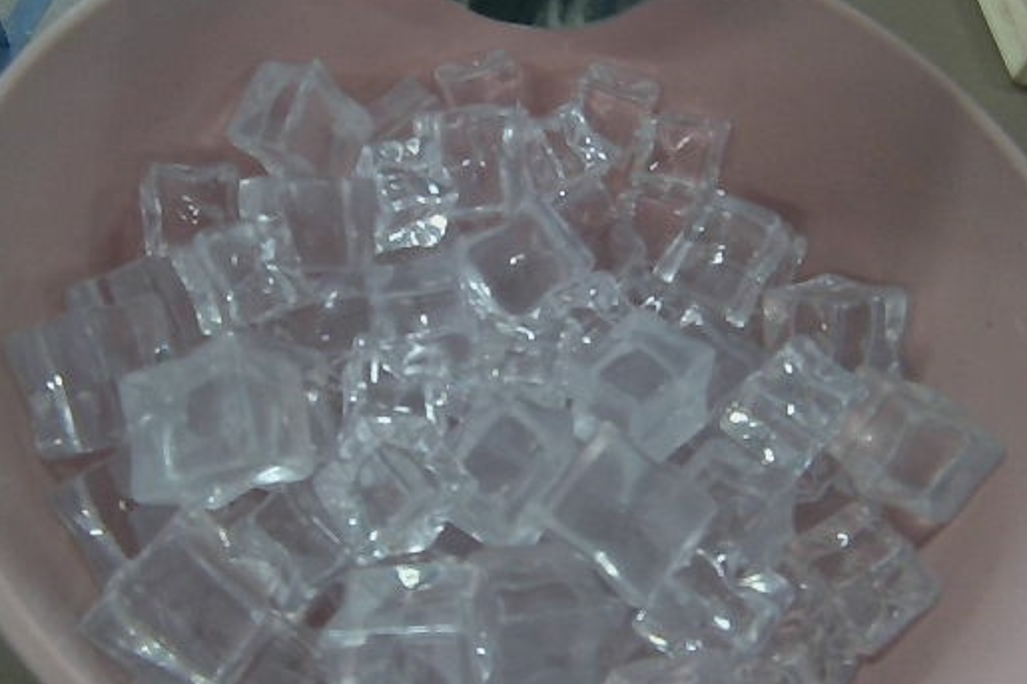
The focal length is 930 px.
Before I pick it up, is the ice at (298, 120) wider than 0.6 inches? (yes/no) Answer: Yes.
